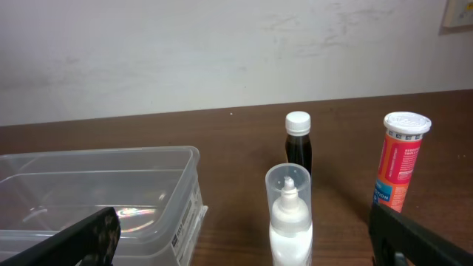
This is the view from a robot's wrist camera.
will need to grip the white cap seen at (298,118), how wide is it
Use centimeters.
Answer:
2.9 centimetres
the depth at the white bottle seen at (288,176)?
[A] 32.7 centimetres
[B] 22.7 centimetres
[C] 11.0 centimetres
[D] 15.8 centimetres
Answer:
[D] 15.8 centimetres
